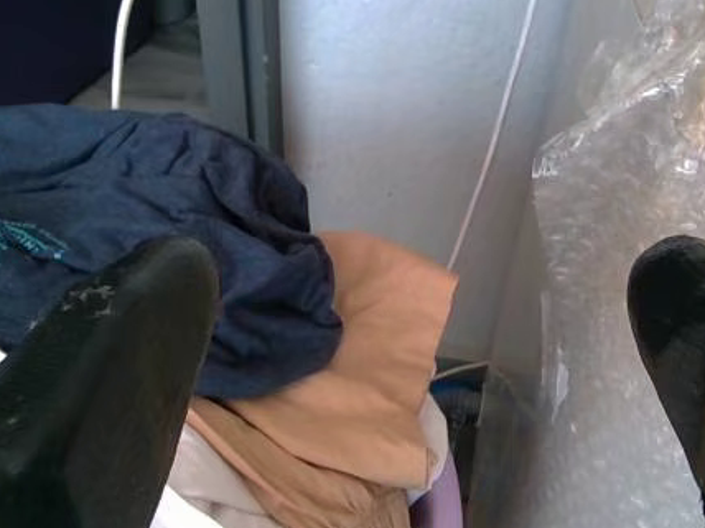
Tell me how far into the scene the spot at x=341, y=199 sits, measured from the camera. Give it in millimeters. No need to be exact.
873 millimetres.
Give me the range from the camera to the spot at x=46, y=219. Give it in millimeters. No need to be exact.
299 millimetres.
quick q: the spot at x=298, y=66 under 390 millimetres from the cam?
No.
Taking the spot at x=310, y=264 as the reference, how far behind it is the spot at x=4, y=125 in depth, in millimeters? No need to be exact.
48 millimetres.
Which one is deeper in the image, the spot at x=267, y=469 or the spot at x=303, y=115?
The spot at x=303, y=115.
Not the pixel distance, the real one: how far is the spot at x=303, y=115 from the spot at x=46, y=219, in millimeters? No need to be exact.
551 millimetres.
